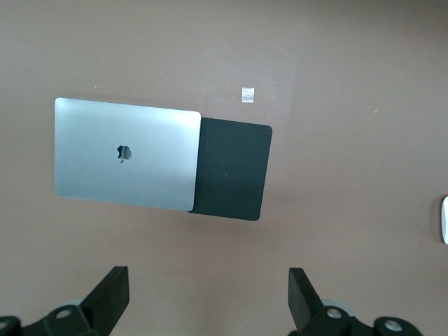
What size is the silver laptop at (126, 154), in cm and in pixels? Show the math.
Actual size ≈ 30.3 cm
Opposite edges: (55, 147), (197, 161)
Size in pixels = √((197 − 55)² + (161 − 147)²) = 143 px
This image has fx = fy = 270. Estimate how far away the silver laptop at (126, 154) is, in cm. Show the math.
Depth = focal length × actual size ÷ size in pixels = 270 × 30.3 ÷ 143 = 57.2 cm
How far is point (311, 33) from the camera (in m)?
0.531
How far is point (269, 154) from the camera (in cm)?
57.1
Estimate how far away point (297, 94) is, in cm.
55.0
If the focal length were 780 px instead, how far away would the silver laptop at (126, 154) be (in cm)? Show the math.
Depth = focal length × actual size ÷ size in pixels = 780 × 30.3 ÷ 143 = 165.3 cm
